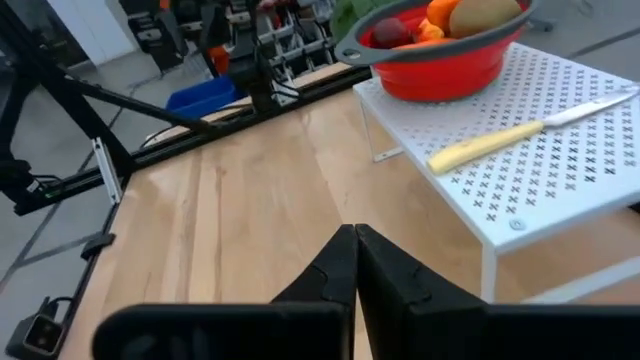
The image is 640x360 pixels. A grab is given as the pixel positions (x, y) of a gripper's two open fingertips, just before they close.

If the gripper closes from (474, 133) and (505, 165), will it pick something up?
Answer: Yes

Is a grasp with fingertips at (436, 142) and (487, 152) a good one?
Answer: No

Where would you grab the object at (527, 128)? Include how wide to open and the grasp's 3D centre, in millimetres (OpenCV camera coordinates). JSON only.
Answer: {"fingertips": [[473, 133], [497, 169]], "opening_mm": 57, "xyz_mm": [145, -27, 285]}

